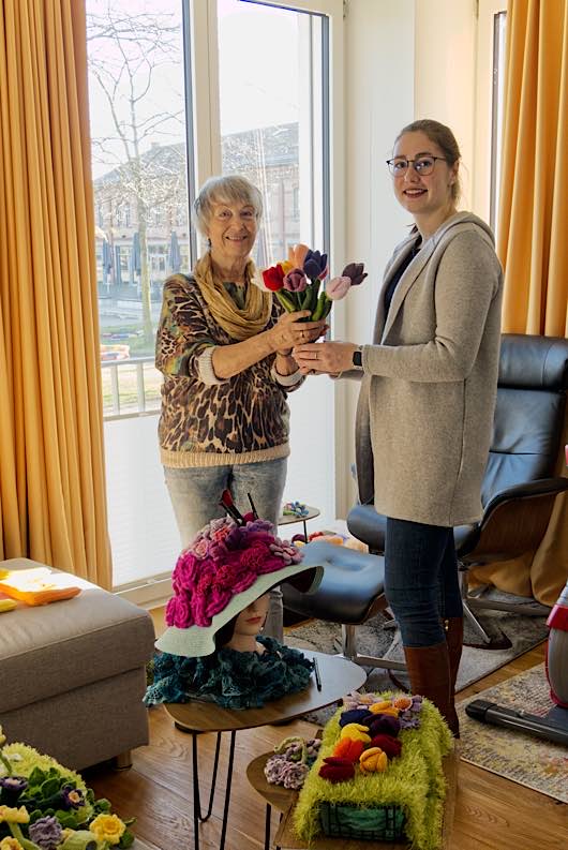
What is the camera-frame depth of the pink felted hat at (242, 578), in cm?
189.6
